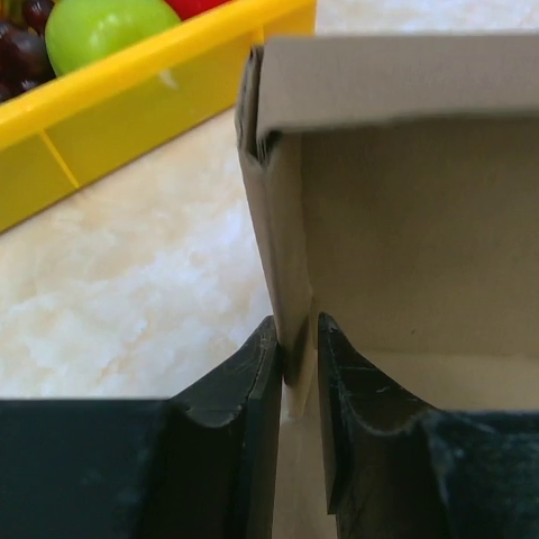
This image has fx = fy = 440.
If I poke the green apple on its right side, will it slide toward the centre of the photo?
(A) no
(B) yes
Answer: (A) no
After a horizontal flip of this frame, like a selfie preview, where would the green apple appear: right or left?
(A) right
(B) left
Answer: (A) right
